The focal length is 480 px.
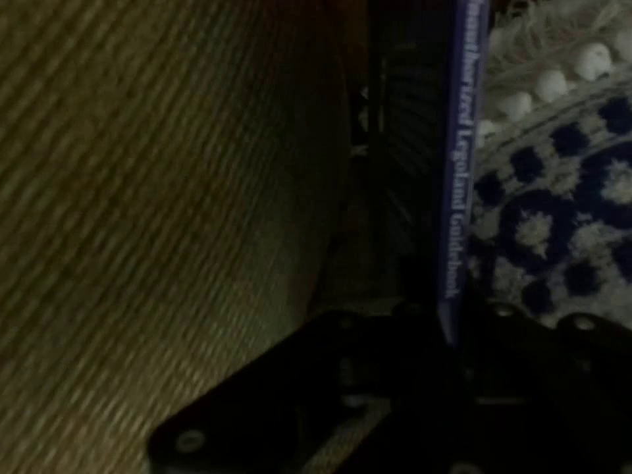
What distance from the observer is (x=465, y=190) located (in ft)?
0.375

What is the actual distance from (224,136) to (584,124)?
172 mm

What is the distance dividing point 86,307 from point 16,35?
6.2 centimetres

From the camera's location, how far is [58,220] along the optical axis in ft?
0.368

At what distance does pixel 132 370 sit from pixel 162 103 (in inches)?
2.82

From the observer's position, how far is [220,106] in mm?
147

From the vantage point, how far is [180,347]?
0.142 m

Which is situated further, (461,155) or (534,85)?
(534,85)

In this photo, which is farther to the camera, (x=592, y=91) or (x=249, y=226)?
(x=592, y=91)

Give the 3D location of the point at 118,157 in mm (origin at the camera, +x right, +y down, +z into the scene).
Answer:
(-49, -20, 122)

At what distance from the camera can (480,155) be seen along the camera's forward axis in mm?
254

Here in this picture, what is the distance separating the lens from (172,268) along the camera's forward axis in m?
0.137

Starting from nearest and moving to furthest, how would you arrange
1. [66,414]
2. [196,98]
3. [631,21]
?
1. [66,414]
2. [196,98]
3. [631,21]

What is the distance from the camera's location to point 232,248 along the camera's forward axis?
154 millimetres

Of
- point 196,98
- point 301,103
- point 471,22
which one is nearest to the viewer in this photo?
point 471,22

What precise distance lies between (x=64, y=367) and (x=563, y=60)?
0.808 feet

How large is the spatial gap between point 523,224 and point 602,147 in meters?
0.048

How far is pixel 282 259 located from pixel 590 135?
0.510 ft

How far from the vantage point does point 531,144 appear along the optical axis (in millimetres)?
235

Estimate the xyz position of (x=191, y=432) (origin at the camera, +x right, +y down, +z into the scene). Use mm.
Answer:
(-22, 34, 86)

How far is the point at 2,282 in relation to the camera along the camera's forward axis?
10.5 centimetres

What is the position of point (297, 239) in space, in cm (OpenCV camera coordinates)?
(-0.7, 0.1, 19.1)

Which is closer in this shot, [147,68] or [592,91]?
[147,68]
